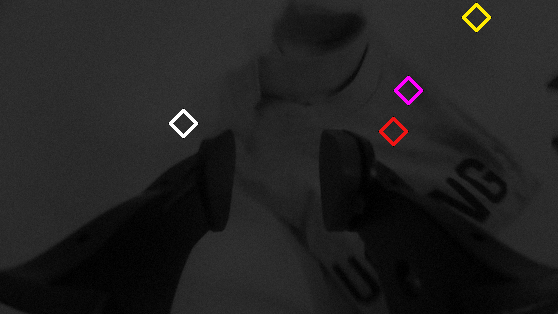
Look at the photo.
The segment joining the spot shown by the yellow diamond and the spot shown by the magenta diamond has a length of 0.097 m.
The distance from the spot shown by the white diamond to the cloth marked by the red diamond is 0.195 m.
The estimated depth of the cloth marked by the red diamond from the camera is 0.213 m.
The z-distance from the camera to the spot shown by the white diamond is 0.227 m.
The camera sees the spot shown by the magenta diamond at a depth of 0.212 m.
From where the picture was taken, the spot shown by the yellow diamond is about 0.217 m away.
